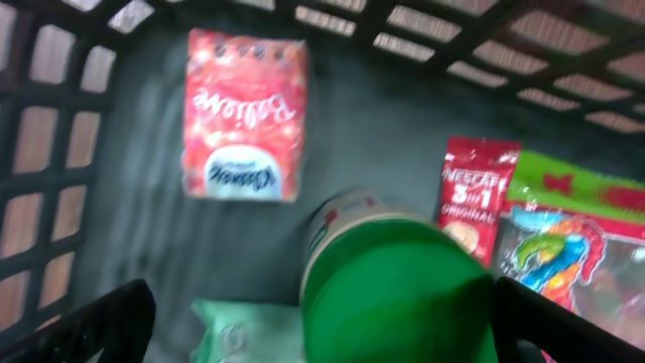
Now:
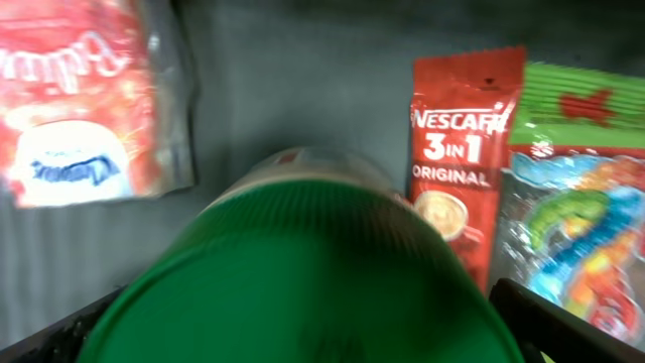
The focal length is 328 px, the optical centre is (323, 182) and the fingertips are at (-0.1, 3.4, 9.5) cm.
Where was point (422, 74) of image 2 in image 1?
[454, 146]
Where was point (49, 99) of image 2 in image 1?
[235, 129]
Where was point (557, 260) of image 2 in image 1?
[532, 277]
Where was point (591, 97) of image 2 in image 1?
[562, 177]
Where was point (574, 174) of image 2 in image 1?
[547, 224]
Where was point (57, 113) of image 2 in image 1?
[238, 139]
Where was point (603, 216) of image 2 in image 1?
[561, 252]
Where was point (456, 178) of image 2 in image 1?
[472, 216]
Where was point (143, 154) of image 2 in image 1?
[290, 174]
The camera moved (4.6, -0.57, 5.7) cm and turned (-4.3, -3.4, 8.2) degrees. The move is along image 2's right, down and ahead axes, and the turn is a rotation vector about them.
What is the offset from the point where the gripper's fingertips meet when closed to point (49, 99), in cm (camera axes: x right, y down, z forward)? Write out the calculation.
Same point in image 1: (235, 129)
Lens distortion: small
With the camera's turn undone = (235, 129) rotated by (4.3, 3.4, -8.2) degrees = (246, 116)
Shift in x = 246 - 49 = 197 px
Pixels from centre = 246 - 323 = -77 px
Depth = (focal length * move right - pixels from centre * move ahead) / shift = (328 * 4.6 - (-77) * 5.7) / 197 = (1508.8 - (-438.9)) / 197 = 1947.7 / 197 = 9.9 cm
Right of the camera = (x - centre x) * depth / focal length = (49 - 323) * 9.9 / 328 = -8.3 cm
Down from the camera = (y - centre y) * depth / focal length = (99 - 182) * 9.9 / 328 = -2.5 cm
From the fingertips = (right, down, depth) - fingertips = (-8.3, -2.5, 9.9) - (-0.1, 3.4, 9.5) = (-8.2, -5.9, 0.4) cm
Between the fingers? no
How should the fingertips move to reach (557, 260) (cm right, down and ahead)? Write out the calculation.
Same point in image 1: (532, 277)
Lens distortion: small
With the camera's turn undone = (532, 277) rotated by (4.3, 3.4, -8.2) degrees = (567, 222)
Shift in y = 222 - 260 = -38 px
Pixels from centre = 222 - 182 = 40 px
Depth = (focal length * move down - pixels from centre * move ahead) / shift = (328 * (-0.57) - 40 * 5.7) / (-38) = (-186.96 - 228) / (-38) = -414.96 / (-38) = 10.9 cm
Right of the camera = (x - centre x) * depth / focal length = (557 - 323) * 10.9 / 328 = 7.8 cm
Down from the camera = (y - centre y) * depth / focal length = (260 - 182) * 10.9 / 328 = 2.6 cm
From the fingertips = (right, down, depth) - fingertips = (7.8, 2.6, 10.9) - (-0.1, 3.4, 9.5) = (7.9, -0.8, 1.4) cm
Between the fingers? no
